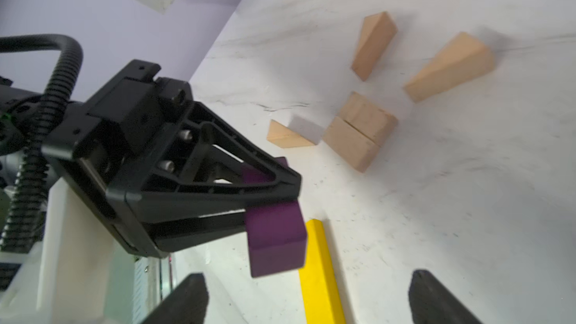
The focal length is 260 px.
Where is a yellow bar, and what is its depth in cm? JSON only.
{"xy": [326, 321], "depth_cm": 21.1}
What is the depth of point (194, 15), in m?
0.681
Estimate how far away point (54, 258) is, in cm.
10.3
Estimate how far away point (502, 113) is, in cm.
19.7
